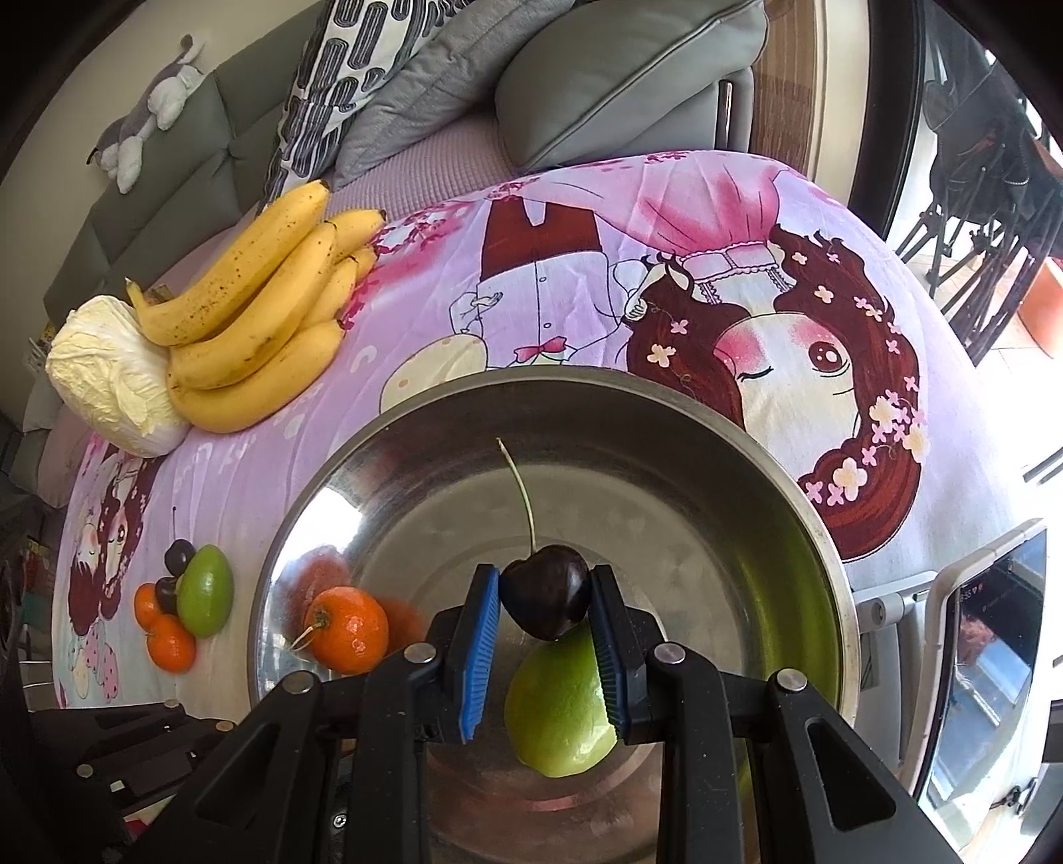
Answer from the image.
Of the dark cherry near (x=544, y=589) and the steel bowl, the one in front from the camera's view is the dark cherry.
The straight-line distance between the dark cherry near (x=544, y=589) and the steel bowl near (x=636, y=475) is 7 cm.
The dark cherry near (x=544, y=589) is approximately 3 cm in width.
